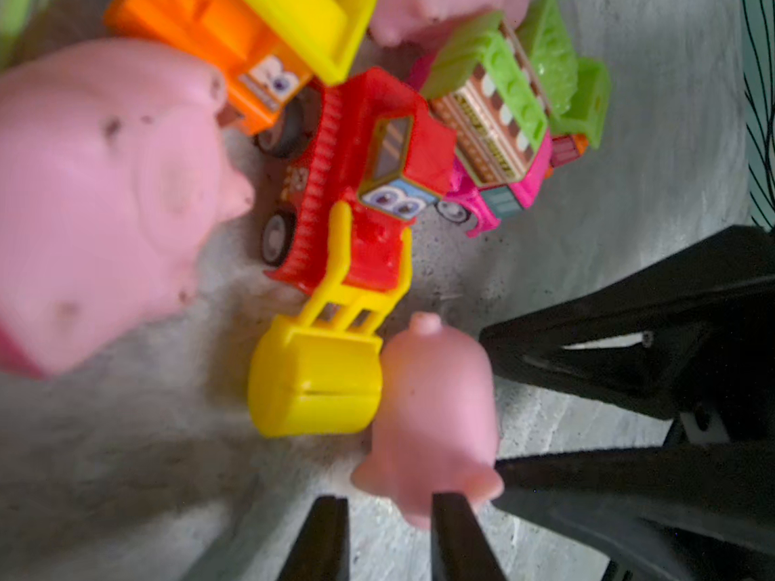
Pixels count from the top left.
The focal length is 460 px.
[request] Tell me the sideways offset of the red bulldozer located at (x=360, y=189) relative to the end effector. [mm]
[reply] left 6 mm
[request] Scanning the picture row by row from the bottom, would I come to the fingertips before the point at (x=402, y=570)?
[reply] no
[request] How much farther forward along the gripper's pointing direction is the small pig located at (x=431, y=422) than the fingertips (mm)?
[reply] about 13 mm
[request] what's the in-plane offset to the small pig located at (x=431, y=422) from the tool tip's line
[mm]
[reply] right 9 mm and up 12 mm
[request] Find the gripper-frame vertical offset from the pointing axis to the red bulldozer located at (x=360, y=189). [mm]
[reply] up 61 mm
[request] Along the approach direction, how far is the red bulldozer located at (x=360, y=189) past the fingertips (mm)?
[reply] about 18 mm
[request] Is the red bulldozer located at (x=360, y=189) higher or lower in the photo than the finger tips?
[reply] higher
